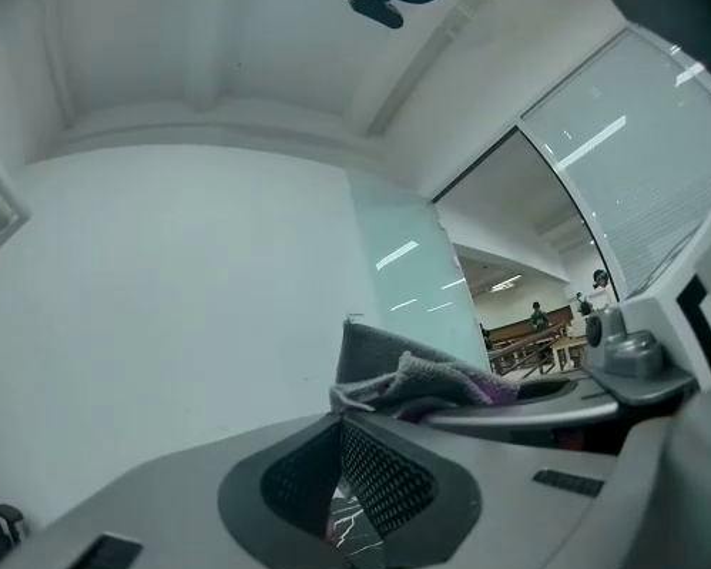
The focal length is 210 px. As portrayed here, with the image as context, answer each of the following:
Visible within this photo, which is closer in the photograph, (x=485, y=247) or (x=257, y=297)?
(x=257, y=297)

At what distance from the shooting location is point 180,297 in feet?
2.306

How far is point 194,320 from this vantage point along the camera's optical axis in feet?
2.299

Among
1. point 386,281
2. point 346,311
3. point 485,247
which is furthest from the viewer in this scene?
point 485,247

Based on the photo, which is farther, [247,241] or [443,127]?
[443,127]

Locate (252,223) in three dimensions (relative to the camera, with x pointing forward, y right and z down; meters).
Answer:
(0.985, -0.498, -0.311)

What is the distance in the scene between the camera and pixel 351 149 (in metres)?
1.913

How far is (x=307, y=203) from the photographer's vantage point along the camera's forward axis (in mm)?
1196

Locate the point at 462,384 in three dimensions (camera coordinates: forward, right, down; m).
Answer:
(0.103, 0.059, 0.053)

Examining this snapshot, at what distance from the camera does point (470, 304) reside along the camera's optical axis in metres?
1.524

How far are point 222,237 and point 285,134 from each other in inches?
49.61

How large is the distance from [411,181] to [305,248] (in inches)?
61.40

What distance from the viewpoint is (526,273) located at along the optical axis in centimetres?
335.3

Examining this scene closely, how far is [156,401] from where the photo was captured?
51.4 centimetres

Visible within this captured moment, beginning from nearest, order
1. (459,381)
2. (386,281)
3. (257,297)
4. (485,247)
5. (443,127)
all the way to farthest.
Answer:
(459,381) < (257,297) < (386,281) < (443,127) < (485,247)

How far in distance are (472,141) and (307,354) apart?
6.427 ft

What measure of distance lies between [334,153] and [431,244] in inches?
45.02

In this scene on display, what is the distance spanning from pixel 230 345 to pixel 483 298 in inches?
179.73

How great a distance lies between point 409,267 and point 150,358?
4.652ft

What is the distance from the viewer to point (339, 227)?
1235 mm

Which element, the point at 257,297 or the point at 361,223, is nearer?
the point at 257,297

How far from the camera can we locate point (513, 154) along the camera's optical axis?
2.298m

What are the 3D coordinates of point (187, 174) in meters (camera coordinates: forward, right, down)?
(0.909, -0.875, -0.614)
